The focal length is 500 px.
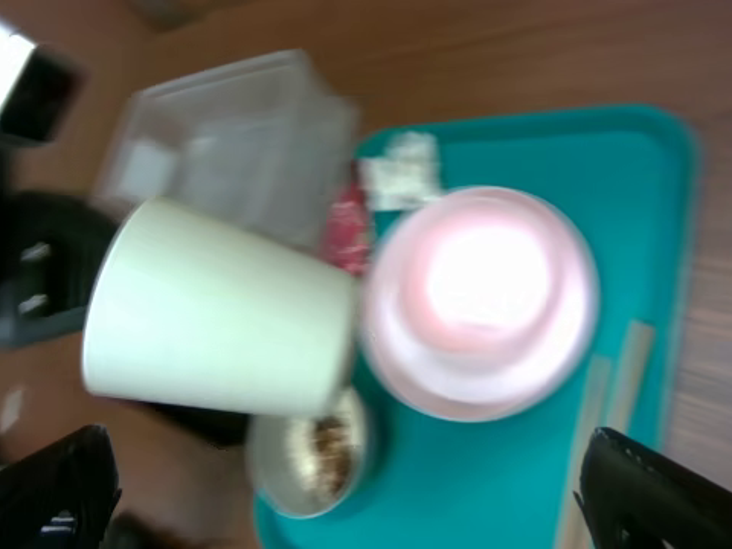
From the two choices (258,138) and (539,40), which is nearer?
(539,40)

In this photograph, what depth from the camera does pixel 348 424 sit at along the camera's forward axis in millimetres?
416

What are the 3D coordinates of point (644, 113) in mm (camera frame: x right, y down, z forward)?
(198, -115, 357)

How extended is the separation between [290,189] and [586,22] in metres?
0.295

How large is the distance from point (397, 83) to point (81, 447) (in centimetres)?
51.1

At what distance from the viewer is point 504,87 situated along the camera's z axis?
45.1 cm

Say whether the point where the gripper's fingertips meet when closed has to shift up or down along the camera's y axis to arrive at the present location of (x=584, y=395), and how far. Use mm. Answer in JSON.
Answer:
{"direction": "down", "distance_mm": 47}

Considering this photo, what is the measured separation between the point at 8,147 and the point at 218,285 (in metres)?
0.121

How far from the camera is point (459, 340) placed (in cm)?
39.5

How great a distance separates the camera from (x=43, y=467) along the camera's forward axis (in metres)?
0.073

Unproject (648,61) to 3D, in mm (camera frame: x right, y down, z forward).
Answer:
(216, -163, 384)

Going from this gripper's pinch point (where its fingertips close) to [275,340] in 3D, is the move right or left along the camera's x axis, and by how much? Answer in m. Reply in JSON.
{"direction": "left", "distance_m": 0.029}

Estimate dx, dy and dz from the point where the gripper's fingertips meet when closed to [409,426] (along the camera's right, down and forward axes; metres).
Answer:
(0.039, 0.089, 0.309)

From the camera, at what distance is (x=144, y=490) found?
56.3cm

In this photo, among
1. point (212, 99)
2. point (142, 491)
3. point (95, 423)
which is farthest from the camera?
point (95, 423)

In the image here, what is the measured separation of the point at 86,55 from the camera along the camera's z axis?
2.810 feet

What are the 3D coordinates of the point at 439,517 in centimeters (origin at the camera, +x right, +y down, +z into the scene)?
(5.4, 18.0, 36.8)

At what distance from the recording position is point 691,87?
1.183ft

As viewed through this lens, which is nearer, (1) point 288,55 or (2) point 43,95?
(2) point 43,95

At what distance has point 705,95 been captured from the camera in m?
0.355

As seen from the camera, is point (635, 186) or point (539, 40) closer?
point (635, 186)

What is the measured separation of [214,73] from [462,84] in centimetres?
28.0

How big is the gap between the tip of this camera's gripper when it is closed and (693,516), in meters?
0.055

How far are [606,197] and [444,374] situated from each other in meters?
0.179

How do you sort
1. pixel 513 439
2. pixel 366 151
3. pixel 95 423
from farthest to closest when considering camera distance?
pixel 95 423
pixel 366 151
pixel 513 439

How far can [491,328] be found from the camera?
0.382m

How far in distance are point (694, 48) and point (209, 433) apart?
21.43 inches
